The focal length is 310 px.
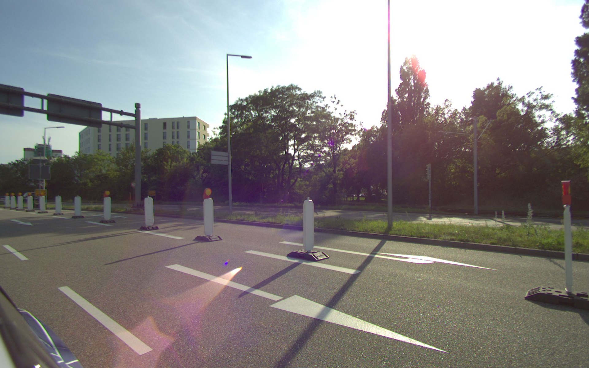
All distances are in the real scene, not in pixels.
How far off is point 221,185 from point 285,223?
29.2m

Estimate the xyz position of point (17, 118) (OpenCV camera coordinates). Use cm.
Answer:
(-1455, -337, 1638)

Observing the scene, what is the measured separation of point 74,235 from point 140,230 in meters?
2.07

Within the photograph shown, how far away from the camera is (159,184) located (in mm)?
46325

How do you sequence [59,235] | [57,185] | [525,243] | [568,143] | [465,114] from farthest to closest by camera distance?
1. [57,185]
2. [465,114]
3. [568,143]
4. [59,235]
5. [525,243]

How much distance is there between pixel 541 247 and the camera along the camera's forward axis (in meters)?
6.38

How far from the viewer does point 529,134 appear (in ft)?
91.6

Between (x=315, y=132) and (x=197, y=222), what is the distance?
16385mm

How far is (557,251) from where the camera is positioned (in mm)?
6086

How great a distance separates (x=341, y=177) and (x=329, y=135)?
4.03 meters

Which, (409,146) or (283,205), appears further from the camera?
(409,146)

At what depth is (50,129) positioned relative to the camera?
33465 mm

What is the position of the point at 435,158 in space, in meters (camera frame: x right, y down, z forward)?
(15.95, -2.58, 33.48)

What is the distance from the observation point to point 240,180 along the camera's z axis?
129 feet

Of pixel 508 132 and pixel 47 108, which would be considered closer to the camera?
pixel 47 108

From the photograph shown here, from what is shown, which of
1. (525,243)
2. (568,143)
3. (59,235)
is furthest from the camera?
(568,143)

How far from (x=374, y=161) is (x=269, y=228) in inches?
1447

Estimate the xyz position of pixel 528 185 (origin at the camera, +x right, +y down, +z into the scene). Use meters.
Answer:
(20.57, 0.26, 26.40)

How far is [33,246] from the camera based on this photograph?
853 centimetres

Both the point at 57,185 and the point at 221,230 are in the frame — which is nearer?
the point at 221,230

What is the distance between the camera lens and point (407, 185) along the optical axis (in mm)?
36485

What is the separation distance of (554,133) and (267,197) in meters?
30.0

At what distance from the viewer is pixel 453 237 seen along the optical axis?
7.61m
